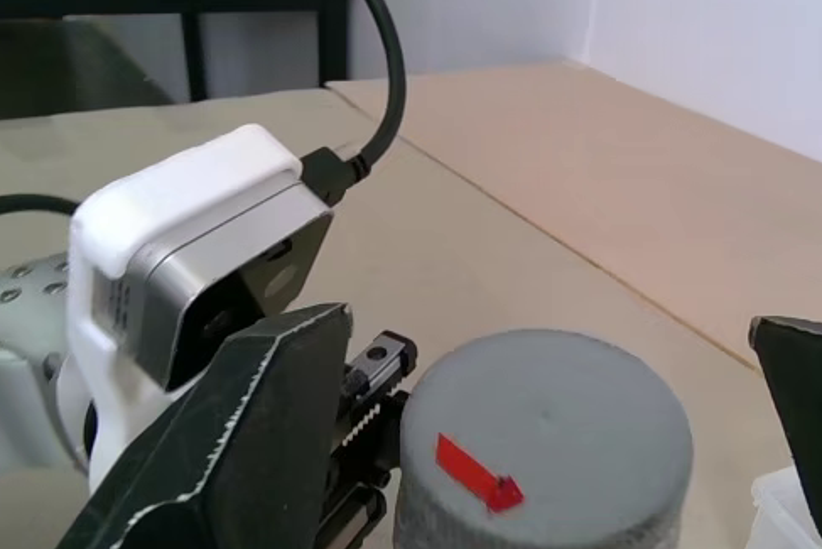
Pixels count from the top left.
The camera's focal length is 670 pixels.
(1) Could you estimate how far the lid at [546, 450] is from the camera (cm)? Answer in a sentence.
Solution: The lid at [546, 450] lies at roughly 9.4 cm from the camera.
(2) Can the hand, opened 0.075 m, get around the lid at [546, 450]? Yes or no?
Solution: Yes
